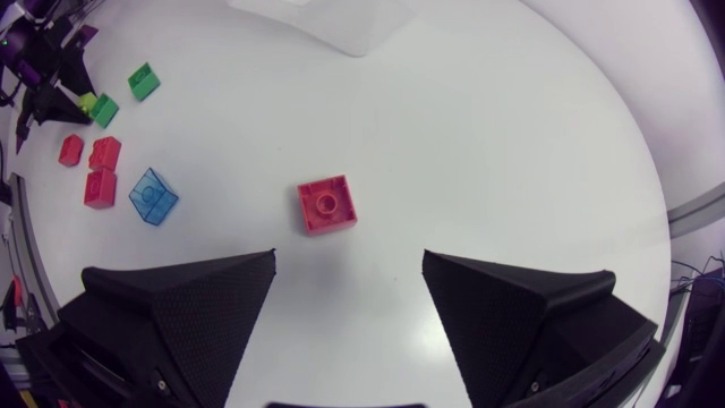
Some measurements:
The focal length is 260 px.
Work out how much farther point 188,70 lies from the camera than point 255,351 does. 71 mm
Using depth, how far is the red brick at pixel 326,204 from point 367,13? 245 mm
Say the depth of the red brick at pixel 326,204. 167 mm
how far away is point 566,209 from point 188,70 428 mm
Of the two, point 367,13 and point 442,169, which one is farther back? Point 367,13
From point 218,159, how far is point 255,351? 150 mm
